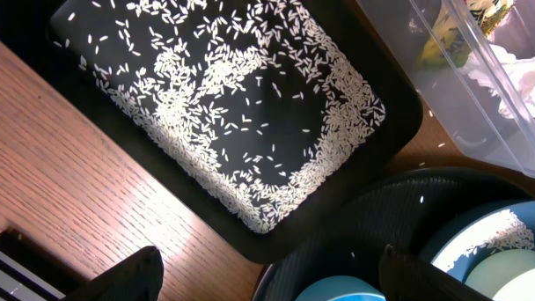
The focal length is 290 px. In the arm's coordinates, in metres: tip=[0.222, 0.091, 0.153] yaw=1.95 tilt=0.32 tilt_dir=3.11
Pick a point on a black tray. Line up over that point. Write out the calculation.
Black tray: pixel (18, 17)
Going straight down, the gripper lands at: (247, 167)
Offset right in the image ≈ -0.159 m
Offset up in the image ≈ 0.113 m
Image right, in the arm's axes = (cos(yaw), sin(yaw)) = (cos(1.95), sin(1.95)) = (-0.370, 0.929)
Image up, in the arm's axes = (-sin(yaw), cos(yaw)) = (-0.929, -0.370)
Move = offset right × image right + offset up × image up = -0.159 × (-0.370, 0.929) + 0.113 × (-0.929, -0.370) = (-0.046, -0.190) m
Goal = tip + move = (0.222, 0.091) + (-0.046, -0.190) = (0.176, -0.099) m
Distance to move = √((-0.046)² + (-0.190)²) = 0.195 m
Lined up before moving (within 0.02 m)? 0.195 ≥ 0.02, so no
